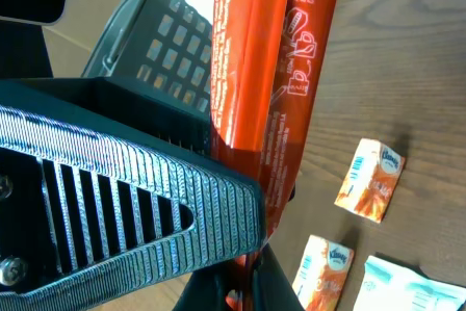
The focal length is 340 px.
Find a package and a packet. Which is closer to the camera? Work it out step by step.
Package: pixel (407, 304), depth ≈ 28.2 cm
Packet: pixel (321, 276), depth ≈ 33.0 cm
Compare the depths: 28.2 < 33.0
Closer to the camera: package
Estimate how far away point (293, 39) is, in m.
0.074
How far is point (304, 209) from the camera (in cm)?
44.3
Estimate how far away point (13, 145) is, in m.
0.072
